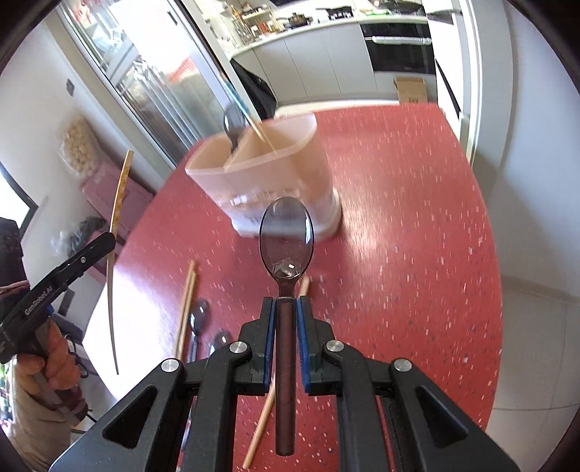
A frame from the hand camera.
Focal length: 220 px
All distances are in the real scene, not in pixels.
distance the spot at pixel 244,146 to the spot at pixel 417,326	26.7 centimeters
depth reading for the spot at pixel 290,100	187.9 centimeters
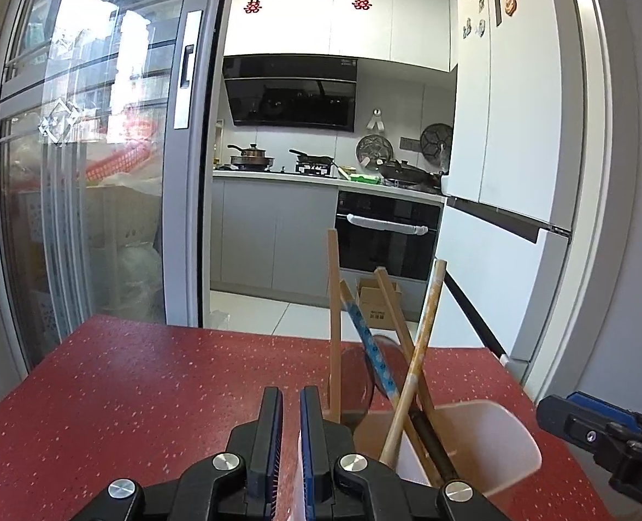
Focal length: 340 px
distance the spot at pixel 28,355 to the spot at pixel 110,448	81.7 centimeters
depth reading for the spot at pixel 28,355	70.7 centimeters
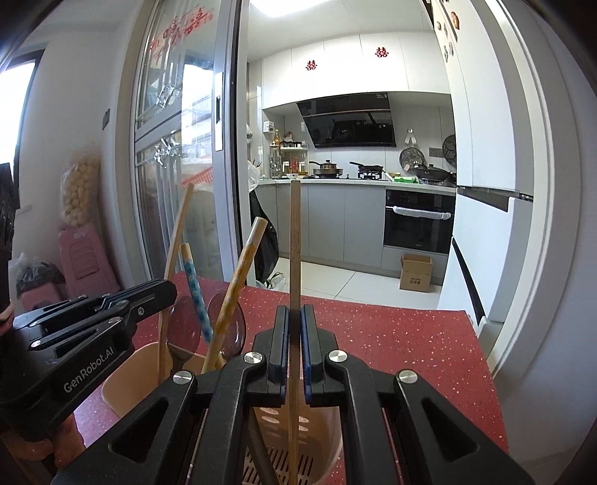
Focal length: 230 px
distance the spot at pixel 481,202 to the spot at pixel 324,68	189.1 centimeters
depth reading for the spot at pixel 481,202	50.0 centimeters
